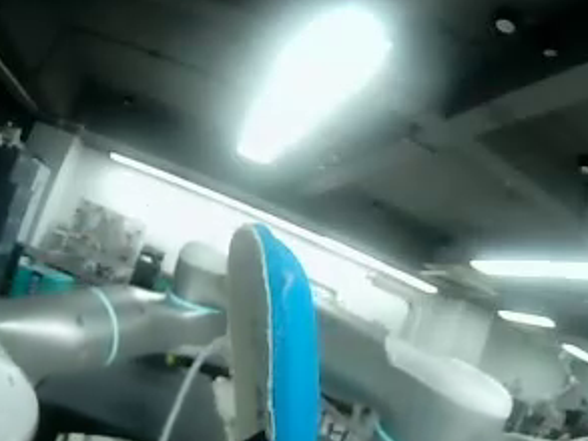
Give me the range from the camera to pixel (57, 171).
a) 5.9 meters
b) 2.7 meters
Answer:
a
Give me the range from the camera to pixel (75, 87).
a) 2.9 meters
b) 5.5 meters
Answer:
b
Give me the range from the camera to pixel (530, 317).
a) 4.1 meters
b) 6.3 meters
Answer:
b
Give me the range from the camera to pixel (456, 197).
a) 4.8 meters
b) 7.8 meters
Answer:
a
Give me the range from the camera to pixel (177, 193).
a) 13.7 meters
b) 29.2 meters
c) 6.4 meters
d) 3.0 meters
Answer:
c
